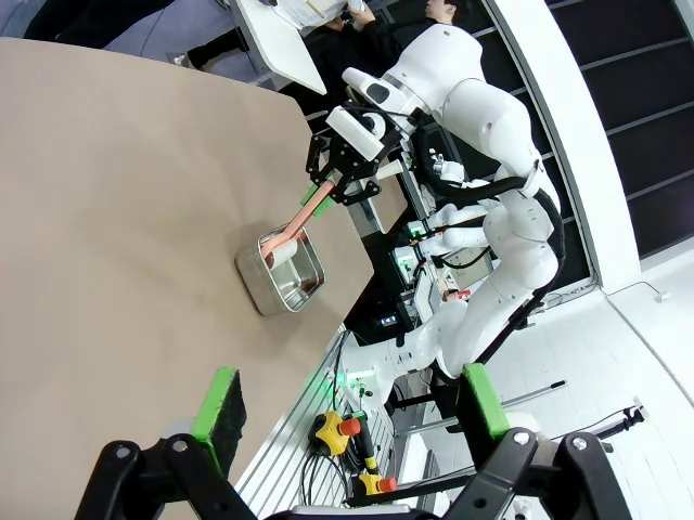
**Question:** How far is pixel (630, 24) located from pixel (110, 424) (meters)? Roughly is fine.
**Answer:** 5.54

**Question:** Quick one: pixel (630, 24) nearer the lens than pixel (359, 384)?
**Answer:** No.

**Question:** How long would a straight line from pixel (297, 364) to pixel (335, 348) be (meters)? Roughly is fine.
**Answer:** 0.48

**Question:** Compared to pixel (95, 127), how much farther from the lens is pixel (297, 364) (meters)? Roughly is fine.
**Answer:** 0.24

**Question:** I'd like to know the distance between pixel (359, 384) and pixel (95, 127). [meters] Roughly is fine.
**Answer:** 0.91

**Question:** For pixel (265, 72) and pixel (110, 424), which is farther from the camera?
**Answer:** pixel (265, 72)

